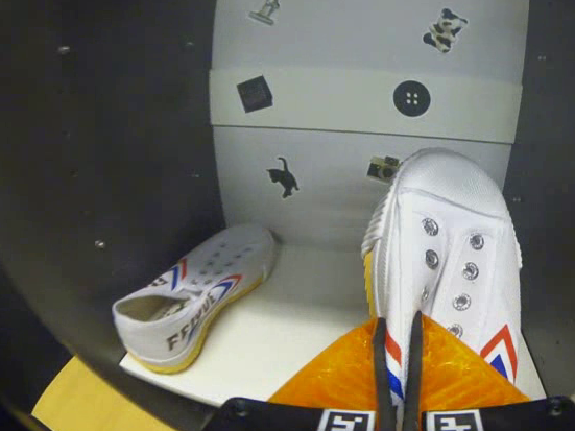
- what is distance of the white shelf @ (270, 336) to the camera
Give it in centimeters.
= 30.6
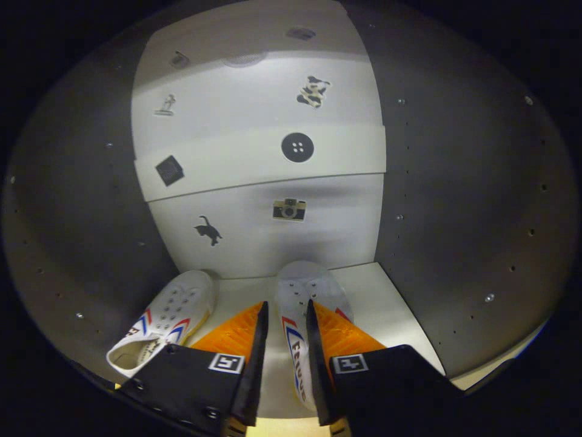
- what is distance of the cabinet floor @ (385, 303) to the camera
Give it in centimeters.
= 22.5
